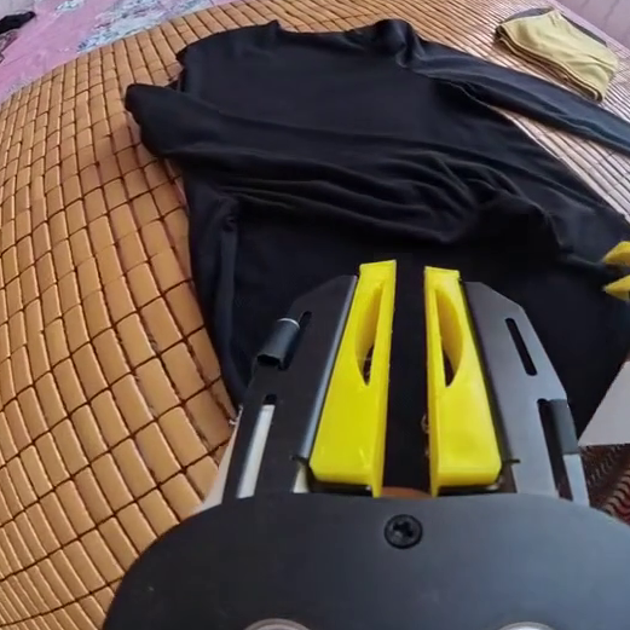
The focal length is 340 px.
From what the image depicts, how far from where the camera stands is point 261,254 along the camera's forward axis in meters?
0.318

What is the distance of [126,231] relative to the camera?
0.345 meters

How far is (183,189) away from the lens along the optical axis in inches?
14.44

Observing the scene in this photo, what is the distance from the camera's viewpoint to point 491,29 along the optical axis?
54.4 cm

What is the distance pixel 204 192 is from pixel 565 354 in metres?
0.395

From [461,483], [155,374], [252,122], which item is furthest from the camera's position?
[252,122]

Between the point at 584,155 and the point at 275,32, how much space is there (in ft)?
1.858

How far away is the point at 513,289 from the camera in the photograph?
0.963 feet

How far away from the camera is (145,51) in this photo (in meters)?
0.503

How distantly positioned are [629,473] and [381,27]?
924 mm

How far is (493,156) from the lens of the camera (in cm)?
36.1

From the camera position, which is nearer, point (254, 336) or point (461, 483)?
point (461, 483)

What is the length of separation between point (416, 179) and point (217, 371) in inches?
11.29

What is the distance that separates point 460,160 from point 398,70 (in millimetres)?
211

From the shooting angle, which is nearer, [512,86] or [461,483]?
[461,483]

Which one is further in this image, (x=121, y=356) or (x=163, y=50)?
(x=163, y=50)

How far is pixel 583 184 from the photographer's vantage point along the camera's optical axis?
0.345 metres

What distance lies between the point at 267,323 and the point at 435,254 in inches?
6.73

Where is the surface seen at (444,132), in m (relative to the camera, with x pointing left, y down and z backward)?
(-0.160, -0.240, -0.380)

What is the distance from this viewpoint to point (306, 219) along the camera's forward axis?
0.330m

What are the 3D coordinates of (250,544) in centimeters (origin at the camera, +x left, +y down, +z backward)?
(1.3, 3.9, -5.3)

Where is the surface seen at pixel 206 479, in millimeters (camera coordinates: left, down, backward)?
(92, 130, -259)

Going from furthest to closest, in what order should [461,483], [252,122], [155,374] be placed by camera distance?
[252,122], [155,374], [461,483]
